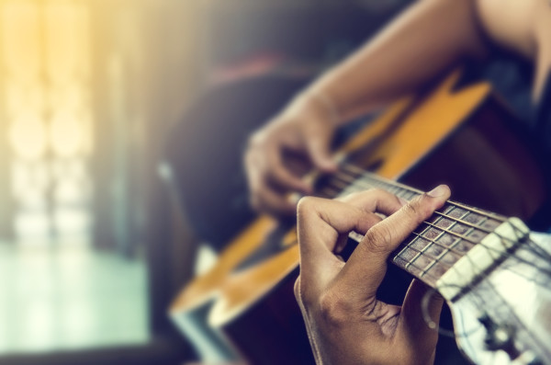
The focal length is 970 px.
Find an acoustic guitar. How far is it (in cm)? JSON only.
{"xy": [419, 161], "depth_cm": 116.5}
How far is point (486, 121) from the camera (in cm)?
125.1
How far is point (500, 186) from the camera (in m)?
1.181
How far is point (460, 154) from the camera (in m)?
1.206
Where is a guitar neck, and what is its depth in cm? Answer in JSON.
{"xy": [440, 233], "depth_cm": 77.8}
